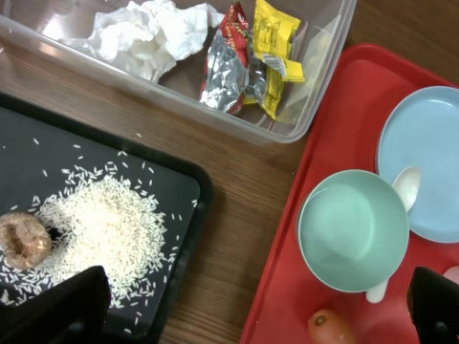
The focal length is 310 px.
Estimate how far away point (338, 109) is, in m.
0.361
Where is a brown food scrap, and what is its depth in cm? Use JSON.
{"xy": [24, 238], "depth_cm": 26.2}
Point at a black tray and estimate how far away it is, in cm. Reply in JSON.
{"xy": [0, 120], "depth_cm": 28.4}
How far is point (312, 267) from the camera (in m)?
0.309
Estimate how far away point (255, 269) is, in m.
0.330
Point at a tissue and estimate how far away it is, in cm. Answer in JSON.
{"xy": [149, 34], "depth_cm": 26.4}
